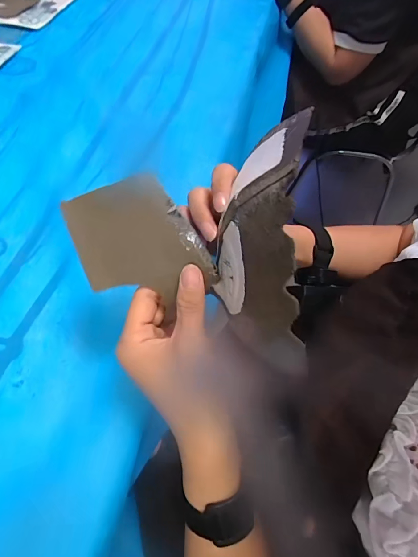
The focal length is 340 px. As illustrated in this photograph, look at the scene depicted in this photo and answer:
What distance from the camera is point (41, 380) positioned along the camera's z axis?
1.031 ft

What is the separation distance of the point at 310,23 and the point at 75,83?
0.503 metres

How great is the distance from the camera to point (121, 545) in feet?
1.108

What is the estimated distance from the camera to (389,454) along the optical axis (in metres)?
0.200

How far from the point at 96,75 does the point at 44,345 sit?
466 mm

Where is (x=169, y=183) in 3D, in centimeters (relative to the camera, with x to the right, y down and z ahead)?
(-5.4, -13.0, 46.3)

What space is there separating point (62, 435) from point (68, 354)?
7.4 centimetres

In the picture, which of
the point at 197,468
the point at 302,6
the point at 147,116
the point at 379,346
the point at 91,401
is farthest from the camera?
the point at 302,6

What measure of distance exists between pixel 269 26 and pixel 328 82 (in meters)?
0.186

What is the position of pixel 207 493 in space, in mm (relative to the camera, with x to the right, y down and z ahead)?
(-1, 152, 239)

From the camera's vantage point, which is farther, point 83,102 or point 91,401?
point 83,102

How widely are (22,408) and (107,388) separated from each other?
73mm

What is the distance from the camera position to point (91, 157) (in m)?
0.493

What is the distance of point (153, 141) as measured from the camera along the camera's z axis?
1.669 ft

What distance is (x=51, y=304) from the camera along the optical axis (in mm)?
358

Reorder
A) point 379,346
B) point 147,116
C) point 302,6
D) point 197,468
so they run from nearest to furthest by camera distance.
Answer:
point 197,468 → point 379,346 → point 147,116 → point 302,6

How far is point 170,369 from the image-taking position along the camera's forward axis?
0.240 meters

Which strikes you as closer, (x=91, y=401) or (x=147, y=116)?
(x=91, y=401)

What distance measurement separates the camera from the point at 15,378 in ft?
1.036

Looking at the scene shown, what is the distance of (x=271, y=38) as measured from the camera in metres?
0.653

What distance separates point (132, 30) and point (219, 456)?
0.746 metres

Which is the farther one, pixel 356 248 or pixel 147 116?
pixel 147 116

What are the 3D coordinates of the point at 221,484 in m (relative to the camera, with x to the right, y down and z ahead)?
(0.009, 0.145, 0.239)
